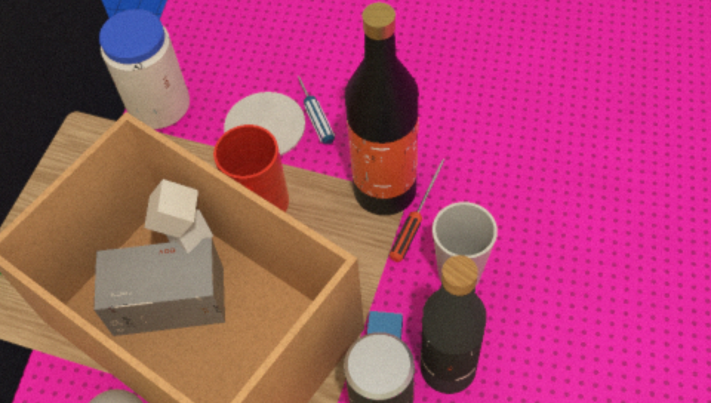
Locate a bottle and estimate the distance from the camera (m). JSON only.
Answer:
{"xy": [382, 120], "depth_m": 0.882}

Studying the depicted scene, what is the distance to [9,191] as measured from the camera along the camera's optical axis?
1521 mm

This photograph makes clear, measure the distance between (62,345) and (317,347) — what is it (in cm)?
30.9

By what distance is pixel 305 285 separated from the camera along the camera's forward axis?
960mm

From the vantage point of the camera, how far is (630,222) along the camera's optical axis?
1.023 m

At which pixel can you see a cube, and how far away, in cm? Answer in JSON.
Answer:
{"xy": [171, 208], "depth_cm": 89.3}

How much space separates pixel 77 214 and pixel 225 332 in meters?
0.203

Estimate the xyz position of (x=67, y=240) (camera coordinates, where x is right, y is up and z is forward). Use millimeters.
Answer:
(-306, -42, 941)

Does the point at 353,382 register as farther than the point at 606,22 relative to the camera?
No

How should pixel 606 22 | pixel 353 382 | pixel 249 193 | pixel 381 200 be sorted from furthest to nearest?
1. pixel 606 22
2. pixel 381 200
3. pixel 249 193
4. pixel 353 382

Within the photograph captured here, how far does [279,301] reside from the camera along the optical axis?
0.989 meters

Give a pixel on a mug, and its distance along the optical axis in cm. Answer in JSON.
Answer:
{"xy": [251, 157], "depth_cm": 103.8}

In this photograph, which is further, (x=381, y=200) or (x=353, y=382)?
(x=381, y=200)

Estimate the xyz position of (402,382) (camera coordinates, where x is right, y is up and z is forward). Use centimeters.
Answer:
(4.3, -16.7, 81.1)

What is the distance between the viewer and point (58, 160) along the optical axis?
110.6 cm

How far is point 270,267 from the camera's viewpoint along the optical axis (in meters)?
0.993

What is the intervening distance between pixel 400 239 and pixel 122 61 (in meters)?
0.377

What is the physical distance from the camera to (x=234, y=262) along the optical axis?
3.336ft

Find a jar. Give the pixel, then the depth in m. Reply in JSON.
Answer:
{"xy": [144, 67], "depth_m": 1.019}

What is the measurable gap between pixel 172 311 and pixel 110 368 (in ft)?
0.278

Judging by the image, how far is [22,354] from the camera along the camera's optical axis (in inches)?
64.68
